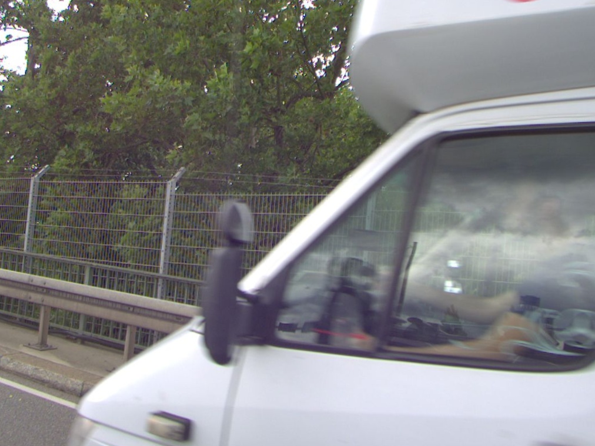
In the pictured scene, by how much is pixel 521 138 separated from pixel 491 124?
125mm

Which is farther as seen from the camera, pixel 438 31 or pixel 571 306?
pixel 571 306

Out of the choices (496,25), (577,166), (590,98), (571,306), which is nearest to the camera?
(496,25)

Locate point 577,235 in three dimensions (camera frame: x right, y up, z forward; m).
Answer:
(0.74, -0.04, 1.65)

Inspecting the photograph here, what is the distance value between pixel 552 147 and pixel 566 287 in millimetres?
421

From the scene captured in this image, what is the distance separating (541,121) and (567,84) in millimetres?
121

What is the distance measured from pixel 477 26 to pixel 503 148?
16.9 inches

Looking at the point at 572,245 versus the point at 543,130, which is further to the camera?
the point at 572,245

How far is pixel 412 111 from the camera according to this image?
214cm

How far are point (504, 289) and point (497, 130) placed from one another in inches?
16.3

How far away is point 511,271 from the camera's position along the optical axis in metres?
1.51

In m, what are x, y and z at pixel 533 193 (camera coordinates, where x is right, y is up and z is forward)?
(0.58, 0.07, 1.54)

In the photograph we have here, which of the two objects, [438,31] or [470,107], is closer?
[438,31]

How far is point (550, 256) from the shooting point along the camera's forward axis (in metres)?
1.51

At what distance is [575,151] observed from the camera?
1.52 metres

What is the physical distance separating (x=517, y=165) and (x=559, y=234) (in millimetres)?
226

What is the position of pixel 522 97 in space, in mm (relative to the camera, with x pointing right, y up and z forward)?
(538, 288, 1492)

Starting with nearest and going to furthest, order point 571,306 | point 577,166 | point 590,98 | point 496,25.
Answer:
1. point 496,25
2. point 590,98
3. point 577,166
4. point 571,306

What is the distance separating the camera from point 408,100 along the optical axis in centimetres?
204

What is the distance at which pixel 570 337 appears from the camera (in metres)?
1.56

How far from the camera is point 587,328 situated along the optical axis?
60.6 inches

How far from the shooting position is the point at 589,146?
1.53 metres

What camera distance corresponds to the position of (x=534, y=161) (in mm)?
1518
